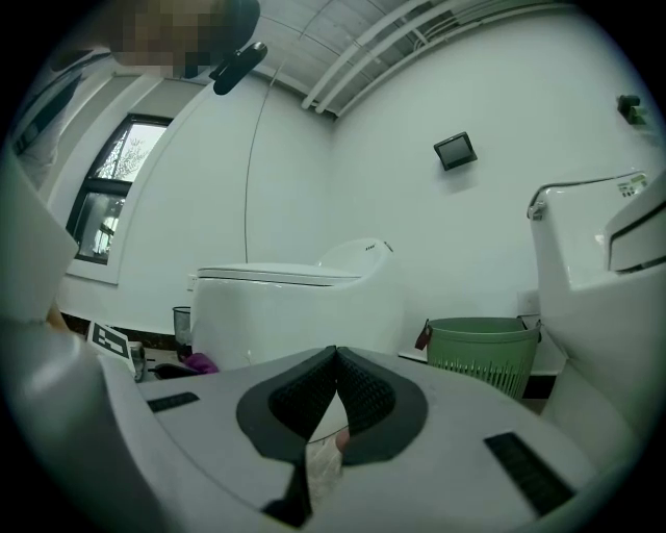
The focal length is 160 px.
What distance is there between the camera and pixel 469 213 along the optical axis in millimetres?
551

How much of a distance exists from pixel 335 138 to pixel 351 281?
2.014 meters

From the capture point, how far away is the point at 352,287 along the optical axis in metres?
0.349

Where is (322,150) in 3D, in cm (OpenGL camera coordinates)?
(-15.2, 133.2, -152.9)

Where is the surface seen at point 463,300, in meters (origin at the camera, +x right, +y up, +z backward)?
(0.533, -0.132, -0.544)

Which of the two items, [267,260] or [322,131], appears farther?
[322,131]

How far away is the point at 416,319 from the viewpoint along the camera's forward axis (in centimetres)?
70.4

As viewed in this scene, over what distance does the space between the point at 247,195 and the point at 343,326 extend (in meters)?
1.175

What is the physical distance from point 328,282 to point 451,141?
2.841 ft

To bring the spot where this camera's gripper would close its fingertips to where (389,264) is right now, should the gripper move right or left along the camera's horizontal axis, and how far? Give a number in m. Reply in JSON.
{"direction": "right", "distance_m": 0.172}

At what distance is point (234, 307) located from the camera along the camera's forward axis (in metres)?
0.241

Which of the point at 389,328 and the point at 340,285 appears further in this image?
the point at 389,328

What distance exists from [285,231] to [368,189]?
27.76 inches

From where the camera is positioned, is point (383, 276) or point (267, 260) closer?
point (383, 276)

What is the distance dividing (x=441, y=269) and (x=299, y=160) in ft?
4.935

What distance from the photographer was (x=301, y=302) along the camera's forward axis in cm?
28.2

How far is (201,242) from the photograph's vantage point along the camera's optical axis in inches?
31.99

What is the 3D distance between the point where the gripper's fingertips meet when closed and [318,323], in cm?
19.6

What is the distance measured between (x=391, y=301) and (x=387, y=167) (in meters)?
0.969

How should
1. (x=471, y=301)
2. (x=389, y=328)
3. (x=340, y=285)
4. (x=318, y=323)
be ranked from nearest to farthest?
(x=318, y=323), (x=340, y=285), (x=389, y=328), (x=471, y=301)

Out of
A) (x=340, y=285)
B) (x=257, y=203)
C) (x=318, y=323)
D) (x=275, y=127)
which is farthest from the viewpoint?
(x=275, y=127)

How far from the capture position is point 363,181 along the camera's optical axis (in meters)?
1.129

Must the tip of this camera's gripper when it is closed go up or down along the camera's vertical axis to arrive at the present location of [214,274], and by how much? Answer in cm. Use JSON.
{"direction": "up", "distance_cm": 4.2}

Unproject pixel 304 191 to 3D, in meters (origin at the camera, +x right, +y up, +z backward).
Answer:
(-0.283, 0.704, -1.331)

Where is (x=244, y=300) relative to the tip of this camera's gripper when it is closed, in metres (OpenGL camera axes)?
(-0.150, -0.002, -0.139)

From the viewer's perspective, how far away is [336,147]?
60.73 inches

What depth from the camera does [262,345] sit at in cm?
24.2
